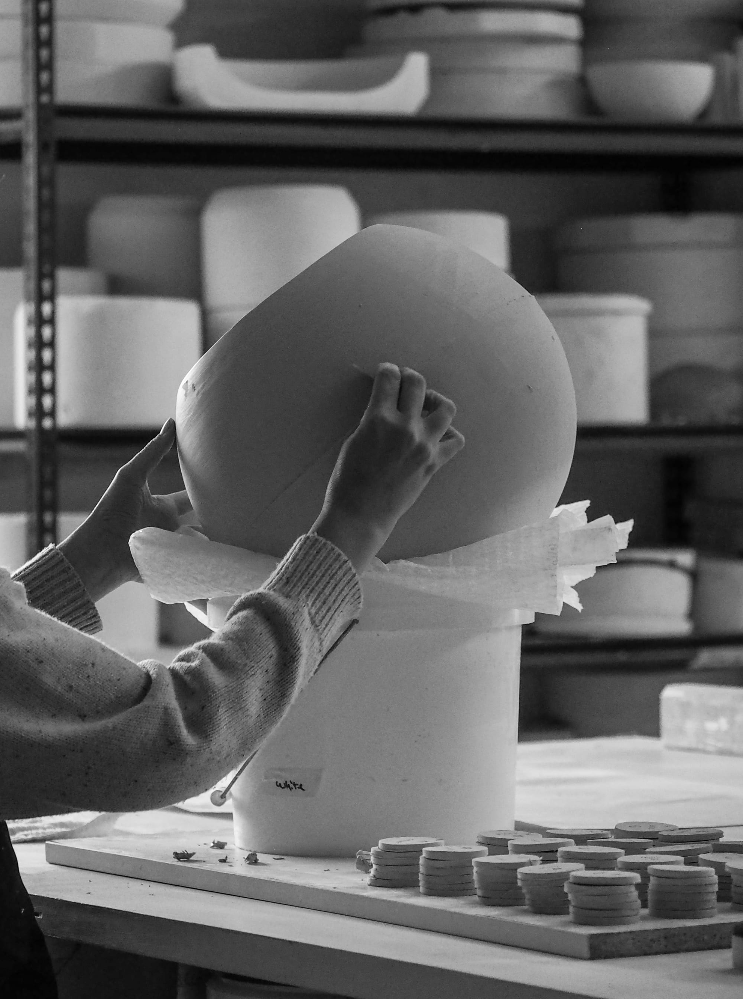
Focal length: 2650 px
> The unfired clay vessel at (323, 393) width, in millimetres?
297 mm.
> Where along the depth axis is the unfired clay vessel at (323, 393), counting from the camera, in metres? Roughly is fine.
1.98 m.
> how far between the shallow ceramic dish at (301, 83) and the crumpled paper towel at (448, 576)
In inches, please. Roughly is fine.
71 in.
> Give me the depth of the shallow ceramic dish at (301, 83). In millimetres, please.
3686 mm.
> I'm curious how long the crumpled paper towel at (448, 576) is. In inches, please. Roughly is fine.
15 in.
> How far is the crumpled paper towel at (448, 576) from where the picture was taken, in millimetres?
2007 mm.
